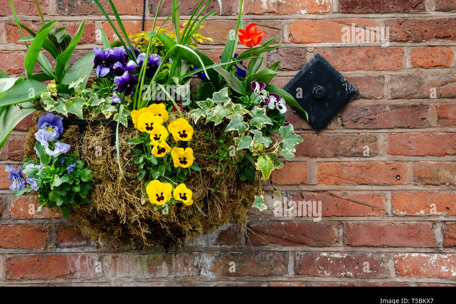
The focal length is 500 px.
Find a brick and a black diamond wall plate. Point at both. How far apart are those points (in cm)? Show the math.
Brick: at (346, 202), depth: about 129.8 cm
Black diamond wall plate: at (321, 91), depth: about 127.7 cm
Gap in the image plane: about 29.6 cm
Depth gap = 129.8 - 127.7 = 2.1 cm
Total distance = sqrt(gap in the image plane^2 + depth gap^2) = sqrt(29.6^2 + 2.1^2) = 29.7 cm
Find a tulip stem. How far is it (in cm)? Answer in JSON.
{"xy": [35, 1], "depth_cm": 108.0}
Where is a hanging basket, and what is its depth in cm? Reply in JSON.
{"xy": [129, 194], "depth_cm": 103.1}
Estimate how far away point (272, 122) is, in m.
1.06
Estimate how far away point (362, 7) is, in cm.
131.1
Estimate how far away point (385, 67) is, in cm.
130.5
